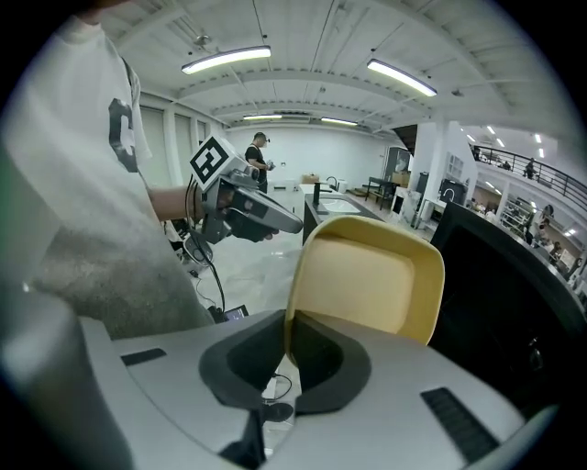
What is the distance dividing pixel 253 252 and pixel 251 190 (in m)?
1.668

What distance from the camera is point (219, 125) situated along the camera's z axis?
3597 millimetres

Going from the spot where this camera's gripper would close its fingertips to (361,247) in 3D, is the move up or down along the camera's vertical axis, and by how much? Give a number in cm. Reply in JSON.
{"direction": "up", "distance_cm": 4.6}

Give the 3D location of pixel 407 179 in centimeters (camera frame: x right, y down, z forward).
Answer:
(318.2, -167.5, 294.6)

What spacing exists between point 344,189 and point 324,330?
5.472 metres

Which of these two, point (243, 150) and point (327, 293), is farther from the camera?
point (243, 150)

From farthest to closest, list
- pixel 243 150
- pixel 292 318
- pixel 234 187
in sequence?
pixel 243 150
pixel 234 187
pixel 292 318

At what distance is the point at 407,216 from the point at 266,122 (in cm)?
504.7

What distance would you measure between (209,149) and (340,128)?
17.442ft

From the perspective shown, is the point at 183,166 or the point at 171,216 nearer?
the point at 171,216

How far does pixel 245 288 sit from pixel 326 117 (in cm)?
507.7

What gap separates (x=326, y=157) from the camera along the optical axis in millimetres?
4302

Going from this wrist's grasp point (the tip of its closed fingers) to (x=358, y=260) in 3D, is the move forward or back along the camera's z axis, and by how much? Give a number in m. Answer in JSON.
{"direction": "forward", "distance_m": 0.026}

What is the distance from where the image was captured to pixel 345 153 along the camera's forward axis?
4178 millimetres

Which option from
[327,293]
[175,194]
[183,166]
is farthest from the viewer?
[183,166]

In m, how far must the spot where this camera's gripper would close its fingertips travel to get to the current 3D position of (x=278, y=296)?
1.228

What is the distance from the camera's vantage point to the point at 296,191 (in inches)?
189.74

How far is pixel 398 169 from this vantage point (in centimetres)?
336.5

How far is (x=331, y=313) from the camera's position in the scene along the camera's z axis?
0.125 metres

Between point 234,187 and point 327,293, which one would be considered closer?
point 327,293

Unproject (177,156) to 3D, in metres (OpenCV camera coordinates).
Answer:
(-2.357, -1.743, 2.116)

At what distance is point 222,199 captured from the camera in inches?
7.10

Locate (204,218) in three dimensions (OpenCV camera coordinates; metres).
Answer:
(-0.139, -0.036, 0.200)

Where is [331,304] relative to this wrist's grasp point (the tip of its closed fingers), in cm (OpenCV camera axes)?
(4.7, 1.0, 2.1)

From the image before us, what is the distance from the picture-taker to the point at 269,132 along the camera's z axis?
3989 mm

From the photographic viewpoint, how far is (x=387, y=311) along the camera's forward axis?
0.131 m

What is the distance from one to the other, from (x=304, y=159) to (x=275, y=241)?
3.765m
